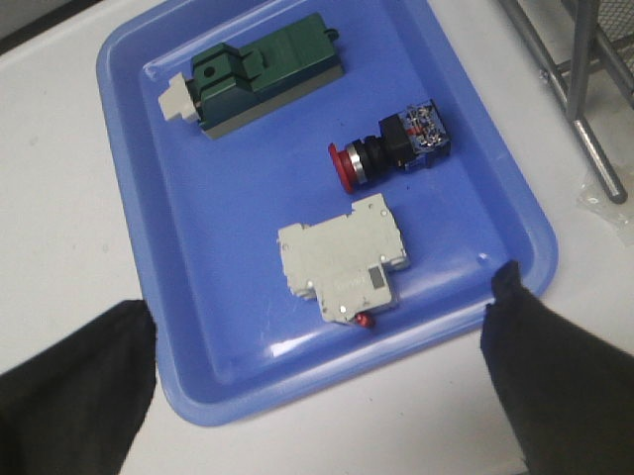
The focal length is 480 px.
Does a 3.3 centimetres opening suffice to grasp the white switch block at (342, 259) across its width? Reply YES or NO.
NO

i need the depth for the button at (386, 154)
32.8 centimetres

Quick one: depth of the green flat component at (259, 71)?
36.6 centimetres

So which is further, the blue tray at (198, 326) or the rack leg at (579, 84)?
The blue tray

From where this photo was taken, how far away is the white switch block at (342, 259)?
30.2 centimetres

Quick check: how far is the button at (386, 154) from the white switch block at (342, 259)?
8.0 centimetres

